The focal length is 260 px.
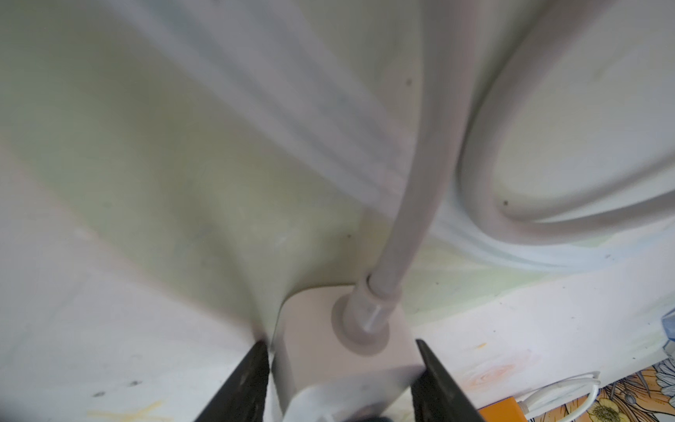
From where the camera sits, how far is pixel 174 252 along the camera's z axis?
0.201ft

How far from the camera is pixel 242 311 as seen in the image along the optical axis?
81mm

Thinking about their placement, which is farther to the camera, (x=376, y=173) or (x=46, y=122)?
(x=376, y=173)

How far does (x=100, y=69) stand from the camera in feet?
0.124

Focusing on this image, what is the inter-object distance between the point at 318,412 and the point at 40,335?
0.074 meters

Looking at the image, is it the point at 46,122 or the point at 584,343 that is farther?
the point at 584,343

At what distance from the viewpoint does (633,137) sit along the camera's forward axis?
7.3 cm

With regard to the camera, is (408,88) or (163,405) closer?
(408,88)

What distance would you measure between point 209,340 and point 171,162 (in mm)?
62

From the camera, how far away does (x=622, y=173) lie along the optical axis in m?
0.083

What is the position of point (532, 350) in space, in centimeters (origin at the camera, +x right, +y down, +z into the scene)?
(15.0, 10.0, 20.1)

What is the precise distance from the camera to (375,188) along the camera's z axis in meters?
0.064

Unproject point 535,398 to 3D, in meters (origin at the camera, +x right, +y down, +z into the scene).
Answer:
(0.249, 0.221, 0.329)

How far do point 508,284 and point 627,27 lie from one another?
93 millimetres

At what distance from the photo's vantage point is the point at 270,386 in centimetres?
10.5

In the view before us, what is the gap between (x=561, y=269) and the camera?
0.120 metres

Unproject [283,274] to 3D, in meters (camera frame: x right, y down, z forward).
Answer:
(-0.015, 0.017, 0.075)

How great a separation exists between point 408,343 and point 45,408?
12.0cm

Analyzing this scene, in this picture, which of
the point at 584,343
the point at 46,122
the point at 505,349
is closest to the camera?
the point at 46,122

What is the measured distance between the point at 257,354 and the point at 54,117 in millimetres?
76

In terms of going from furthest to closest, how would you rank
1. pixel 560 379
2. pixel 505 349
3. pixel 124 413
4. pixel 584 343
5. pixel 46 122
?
pixel 560 379 → pixel 584 343 → pixel 505 349 → pixel 124 413 → pixel 46 122

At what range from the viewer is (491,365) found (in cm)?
19.8

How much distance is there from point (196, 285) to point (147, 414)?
8.2cm
